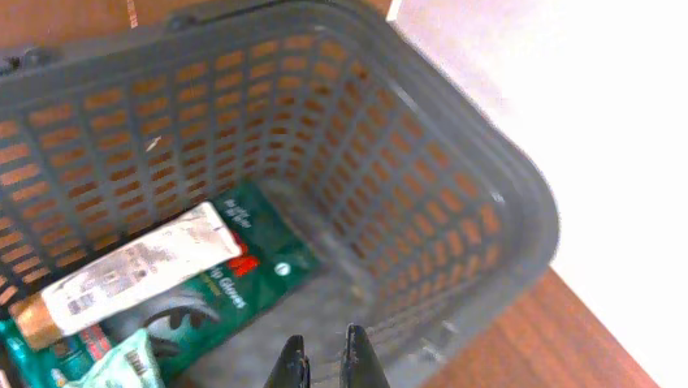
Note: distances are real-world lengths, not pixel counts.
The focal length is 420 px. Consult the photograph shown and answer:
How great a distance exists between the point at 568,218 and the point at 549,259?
15.27 inches

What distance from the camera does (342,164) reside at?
1.544 feet

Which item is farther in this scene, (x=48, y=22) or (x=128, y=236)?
(x=128, y=236)

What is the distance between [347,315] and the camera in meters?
0.486

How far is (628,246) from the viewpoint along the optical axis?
0.569 m

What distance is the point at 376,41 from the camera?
37.4 cm

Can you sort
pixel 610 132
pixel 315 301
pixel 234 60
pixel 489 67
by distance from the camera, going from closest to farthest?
pixel 234 60, pixel 315 301, pixel 610 132, pixel 489 67

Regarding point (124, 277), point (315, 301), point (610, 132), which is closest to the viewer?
point (124, 277)

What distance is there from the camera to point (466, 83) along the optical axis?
66.1cm

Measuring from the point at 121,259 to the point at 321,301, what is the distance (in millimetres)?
221

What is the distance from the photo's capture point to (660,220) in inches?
20.86

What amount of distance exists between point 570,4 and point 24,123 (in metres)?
0.564

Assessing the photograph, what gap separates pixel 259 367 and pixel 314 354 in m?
0.060

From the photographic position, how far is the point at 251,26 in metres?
0.350

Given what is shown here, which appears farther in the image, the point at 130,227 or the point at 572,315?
the point at 572,315

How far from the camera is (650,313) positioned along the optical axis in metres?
0.580

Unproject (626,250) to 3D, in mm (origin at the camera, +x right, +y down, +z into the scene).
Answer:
(370, 75, 574)

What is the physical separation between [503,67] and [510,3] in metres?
0.081

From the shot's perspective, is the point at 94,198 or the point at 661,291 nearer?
the point at 94,198

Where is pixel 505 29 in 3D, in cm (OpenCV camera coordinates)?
(21.4, -21.9, 58.3)

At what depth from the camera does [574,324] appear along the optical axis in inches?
24.29

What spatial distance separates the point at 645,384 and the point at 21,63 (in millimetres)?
788

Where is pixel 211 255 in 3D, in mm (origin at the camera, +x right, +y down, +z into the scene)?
(-145, 67, 449)
